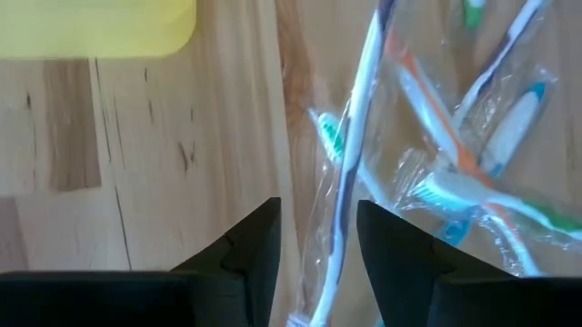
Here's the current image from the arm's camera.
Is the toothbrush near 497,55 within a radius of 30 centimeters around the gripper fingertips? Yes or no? Yes.
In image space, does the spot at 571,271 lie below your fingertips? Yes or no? Yes.
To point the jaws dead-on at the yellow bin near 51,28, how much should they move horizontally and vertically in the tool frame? Left: 11.3 centimeters; up: 6.8 centimeters.
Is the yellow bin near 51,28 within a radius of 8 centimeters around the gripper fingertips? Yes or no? No.
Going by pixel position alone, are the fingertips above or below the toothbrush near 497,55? Below.
